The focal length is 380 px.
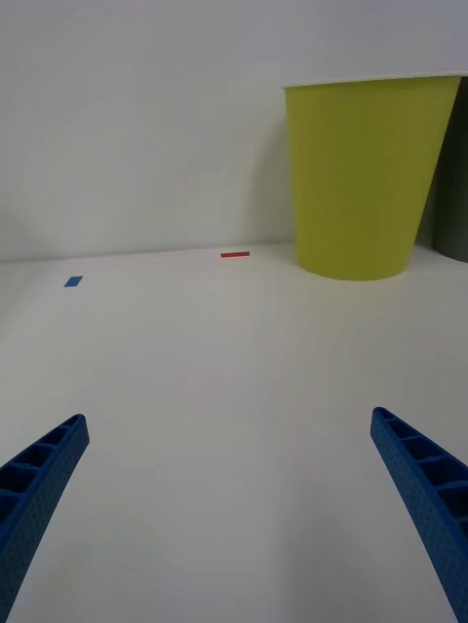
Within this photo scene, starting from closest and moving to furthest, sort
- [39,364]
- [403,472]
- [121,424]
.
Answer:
1. [403,472]
2. [121,424]
3. [39,364]

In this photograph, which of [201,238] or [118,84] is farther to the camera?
[201,238]

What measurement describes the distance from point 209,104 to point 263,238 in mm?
218

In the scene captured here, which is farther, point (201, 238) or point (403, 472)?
point (201, 238)

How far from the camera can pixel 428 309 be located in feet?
1.40

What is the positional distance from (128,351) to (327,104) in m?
0.34

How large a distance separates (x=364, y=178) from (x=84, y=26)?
1.347 ft

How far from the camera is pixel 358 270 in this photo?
497 millimetres

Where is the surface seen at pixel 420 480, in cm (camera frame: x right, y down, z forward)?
(5.7, 5.1, 11.6)

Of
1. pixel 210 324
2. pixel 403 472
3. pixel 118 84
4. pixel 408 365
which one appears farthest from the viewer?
pixel 118 84

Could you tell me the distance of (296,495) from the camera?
239 millimetres

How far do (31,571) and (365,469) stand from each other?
0.21 meters

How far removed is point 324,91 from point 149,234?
0.34 m

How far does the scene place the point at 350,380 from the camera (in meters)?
0.33

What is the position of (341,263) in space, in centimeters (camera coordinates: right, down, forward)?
(14.2, -6.6, 49.9)

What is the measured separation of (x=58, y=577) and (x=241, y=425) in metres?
0.15

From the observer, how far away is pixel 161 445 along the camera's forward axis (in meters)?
0.28

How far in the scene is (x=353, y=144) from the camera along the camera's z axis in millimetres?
419

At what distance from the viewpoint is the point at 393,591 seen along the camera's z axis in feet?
0.62

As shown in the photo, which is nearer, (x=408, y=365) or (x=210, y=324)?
(x=408, y=365)

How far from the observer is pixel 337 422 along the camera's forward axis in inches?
11.38

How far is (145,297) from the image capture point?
0.50 meters

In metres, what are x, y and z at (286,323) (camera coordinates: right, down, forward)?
(0.059, 0.011, 0.421)
